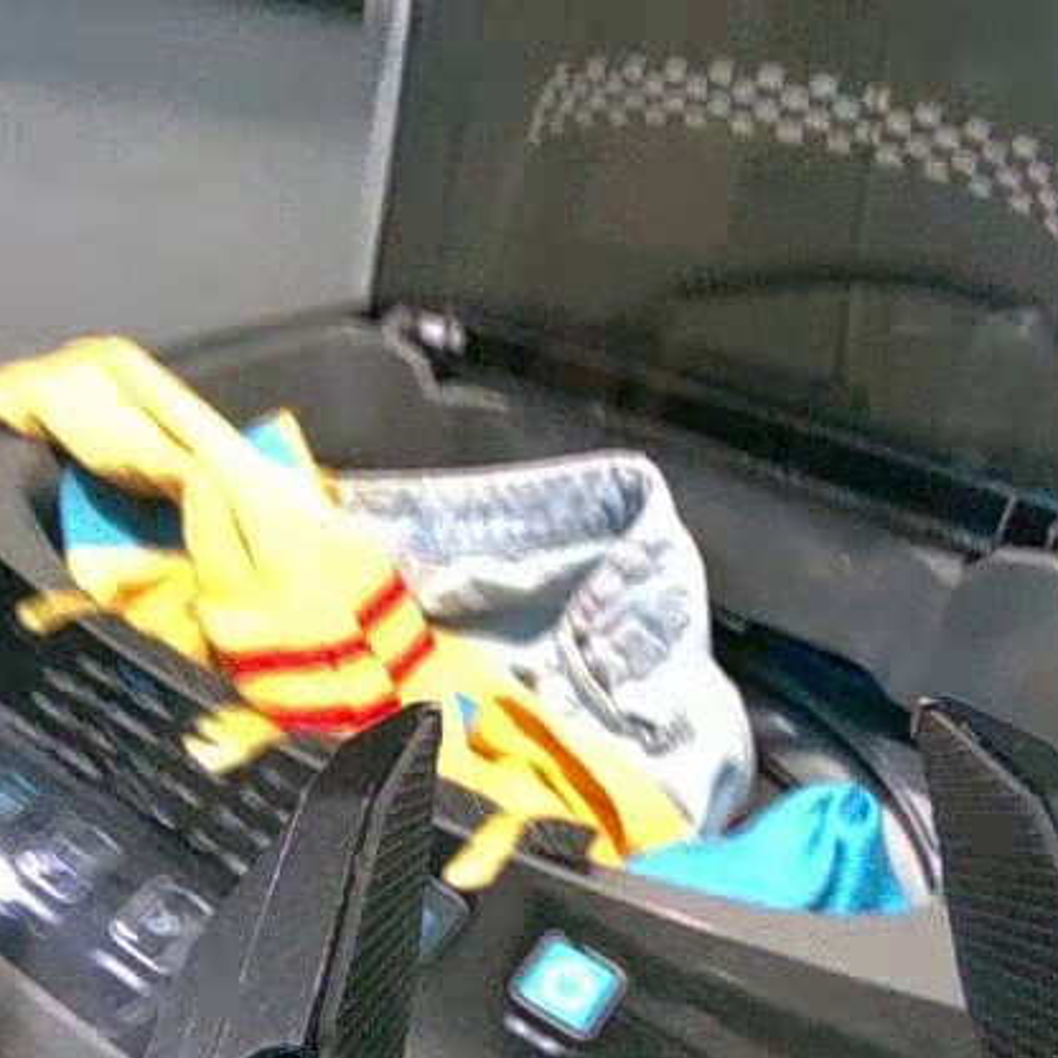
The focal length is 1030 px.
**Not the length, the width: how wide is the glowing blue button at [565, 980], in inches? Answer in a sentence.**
For the glowing blue button at [565, 980], the width is 0.7 inches.

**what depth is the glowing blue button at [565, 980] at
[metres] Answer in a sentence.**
Seen from the camera, the glowing blue button at [565, 980] lies at a depth of 0.192 metres.

